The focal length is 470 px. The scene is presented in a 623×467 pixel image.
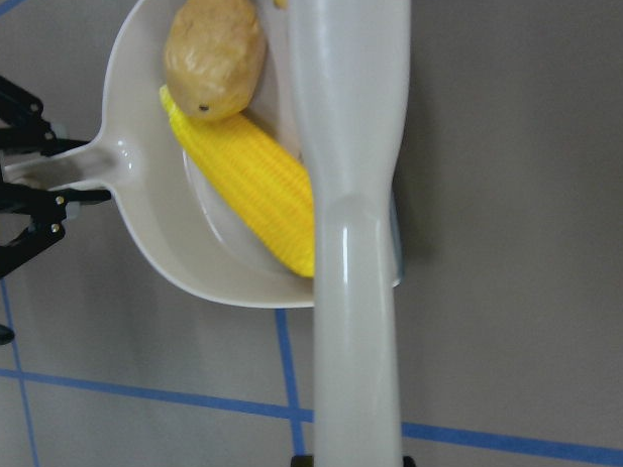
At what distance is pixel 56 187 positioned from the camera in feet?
1.023

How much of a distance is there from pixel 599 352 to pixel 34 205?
33.4 cm

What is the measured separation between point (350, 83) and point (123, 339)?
0.396 metres

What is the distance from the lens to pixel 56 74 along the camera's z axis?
445mm

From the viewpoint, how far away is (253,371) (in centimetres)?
37.2

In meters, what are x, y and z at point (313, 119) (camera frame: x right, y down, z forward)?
(0.001, -0.034, 0.140)

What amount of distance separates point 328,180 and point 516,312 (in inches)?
7.02

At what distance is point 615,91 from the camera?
0.740ft

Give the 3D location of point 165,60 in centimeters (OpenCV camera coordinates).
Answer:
(-8.9, -10.6, 28.4)

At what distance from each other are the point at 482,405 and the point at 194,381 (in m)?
0.242

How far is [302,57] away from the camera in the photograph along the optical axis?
142 millimetres

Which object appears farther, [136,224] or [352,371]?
[136,224]

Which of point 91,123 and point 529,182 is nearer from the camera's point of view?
point 529,182

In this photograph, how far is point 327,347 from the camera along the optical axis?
13.2 centimetres

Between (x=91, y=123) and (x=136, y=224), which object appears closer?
(x=136, y=224)

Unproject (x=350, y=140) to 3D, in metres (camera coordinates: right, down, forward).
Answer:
(0.011, -0.027, 0.136)

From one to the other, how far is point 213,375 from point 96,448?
21.2 centimetres

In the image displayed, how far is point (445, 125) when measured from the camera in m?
0.268

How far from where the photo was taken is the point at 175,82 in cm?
28.5

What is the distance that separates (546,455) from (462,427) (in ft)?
0.155

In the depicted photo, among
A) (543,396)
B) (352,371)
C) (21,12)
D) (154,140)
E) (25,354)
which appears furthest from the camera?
(25,354)

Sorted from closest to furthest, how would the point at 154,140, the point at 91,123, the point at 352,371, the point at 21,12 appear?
1. the point at 352,371
2. the point at 154,140
3. the point at 91,123
4. the point at 21,12

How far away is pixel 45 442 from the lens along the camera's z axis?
1.815 ft
